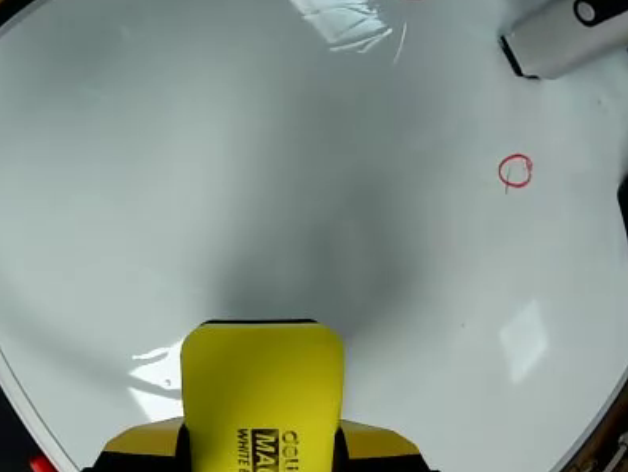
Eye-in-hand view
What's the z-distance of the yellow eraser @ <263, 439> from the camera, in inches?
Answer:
The depth is 3.3 in.
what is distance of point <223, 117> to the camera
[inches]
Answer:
Point <223, 117> sits about 6.6 in away.
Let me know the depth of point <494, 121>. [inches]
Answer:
Somewhere near 7.9 in.
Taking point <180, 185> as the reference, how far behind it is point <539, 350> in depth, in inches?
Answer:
It's 1.4 in deeper.
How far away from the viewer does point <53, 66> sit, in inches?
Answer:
It's 5.9 in away.
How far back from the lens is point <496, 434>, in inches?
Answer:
It's about 7.2 in away.
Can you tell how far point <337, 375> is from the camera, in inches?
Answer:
I'd estimate 3.6 in.
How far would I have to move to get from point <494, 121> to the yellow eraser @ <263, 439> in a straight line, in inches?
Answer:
Approximately 9.1 in.
